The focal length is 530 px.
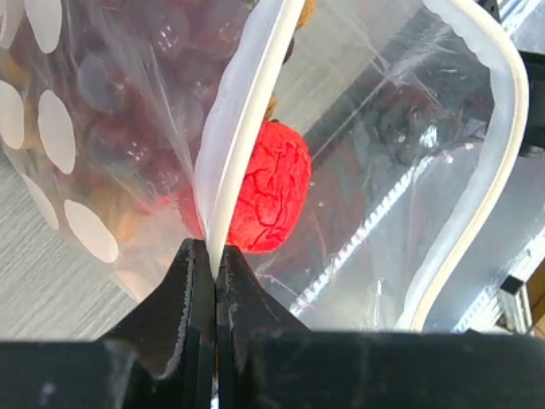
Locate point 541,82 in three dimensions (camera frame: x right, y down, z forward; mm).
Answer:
(220, -101, 448)

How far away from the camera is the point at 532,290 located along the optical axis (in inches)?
53.55

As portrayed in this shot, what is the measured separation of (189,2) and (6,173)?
215 millimetres

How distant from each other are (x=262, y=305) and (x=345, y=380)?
0.063m

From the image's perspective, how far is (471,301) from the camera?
2.803 ft

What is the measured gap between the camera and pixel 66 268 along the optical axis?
1.186ft

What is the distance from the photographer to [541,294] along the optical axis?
138.1cm

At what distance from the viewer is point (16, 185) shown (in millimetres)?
316

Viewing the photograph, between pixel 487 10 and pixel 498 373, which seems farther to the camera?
pixel 487 10

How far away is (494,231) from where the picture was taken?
0.811 m

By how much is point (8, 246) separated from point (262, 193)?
193 millimetres

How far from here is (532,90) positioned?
1.492ft

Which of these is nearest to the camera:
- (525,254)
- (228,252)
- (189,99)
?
(228,252)

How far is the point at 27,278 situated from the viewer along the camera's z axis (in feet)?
1.130

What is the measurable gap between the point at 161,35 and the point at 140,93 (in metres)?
0.019

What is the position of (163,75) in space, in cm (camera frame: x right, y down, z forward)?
(-3.2, -3.8, 15.2)

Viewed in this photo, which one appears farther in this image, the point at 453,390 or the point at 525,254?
the point at 525,254

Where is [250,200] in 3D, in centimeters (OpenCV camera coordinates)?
(-1.0, -0.2, 23.2)

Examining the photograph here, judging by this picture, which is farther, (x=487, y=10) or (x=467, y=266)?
(x=467, y=266)

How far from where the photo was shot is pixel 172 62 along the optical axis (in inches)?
5.95

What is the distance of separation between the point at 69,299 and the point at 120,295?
4.1cm

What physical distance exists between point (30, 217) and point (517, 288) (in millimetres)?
808

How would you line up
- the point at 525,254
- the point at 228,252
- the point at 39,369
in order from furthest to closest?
1. the point at 525,254
2. the point at 228,252
3. the point at 39,369
